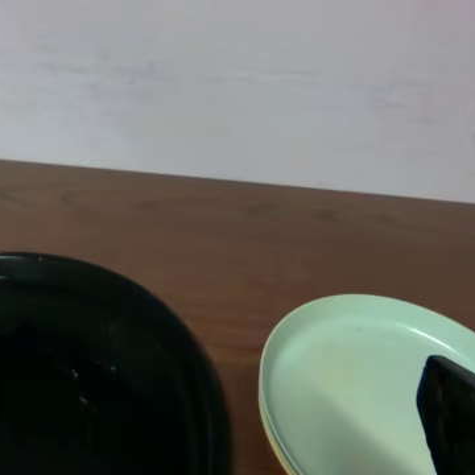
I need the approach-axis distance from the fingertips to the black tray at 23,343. 18.9 centimetres
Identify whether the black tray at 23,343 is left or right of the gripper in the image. Left
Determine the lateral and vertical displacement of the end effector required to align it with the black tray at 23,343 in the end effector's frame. Left by 13.8 centimetres, then down by 13.8 centimetres
